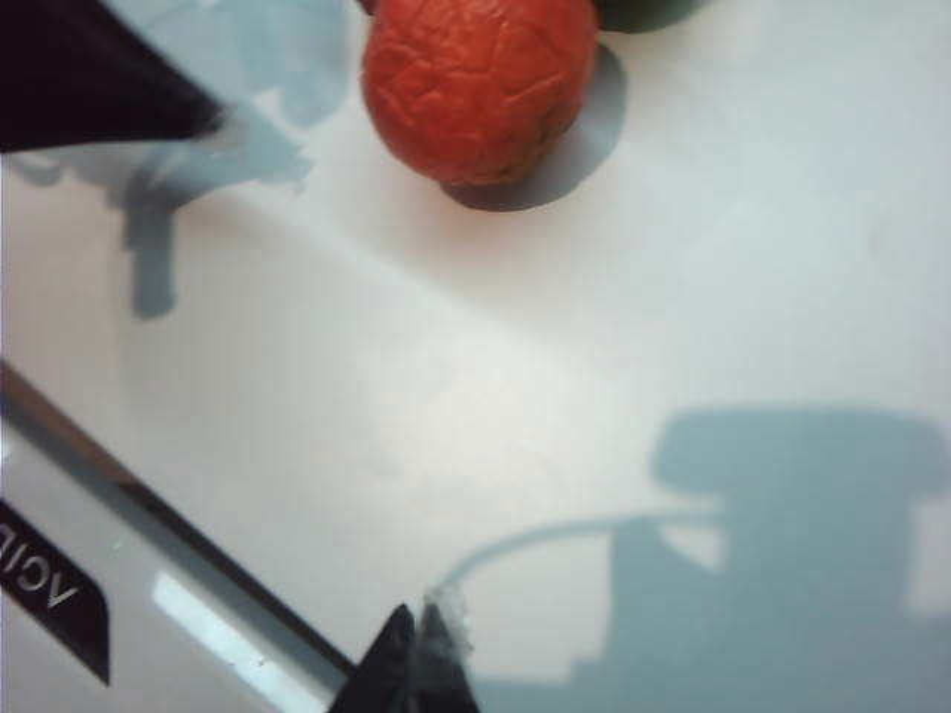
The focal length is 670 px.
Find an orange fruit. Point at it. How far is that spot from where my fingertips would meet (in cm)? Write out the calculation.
Where the fingertips would meet: pixel (420, 617), depth ≈ 9.6 cm
Orange fruit: pixel (473, 82), depth ≈ 19.2 cm
Forward = object depth − fingertip depth = 19.2 − 9.6 = 9.6 cm
Right of the fingertips ≈ 0.6 cm
Down from the fingertips ≈ -11.4 cm
Distance = √(forward² + right² + down²) = √(9.6² + 0.6² + (-11.4)²) = 14.9 cm
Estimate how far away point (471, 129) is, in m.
0.200
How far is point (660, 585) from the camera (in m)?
0.222
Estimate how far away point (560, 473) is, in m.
0.234
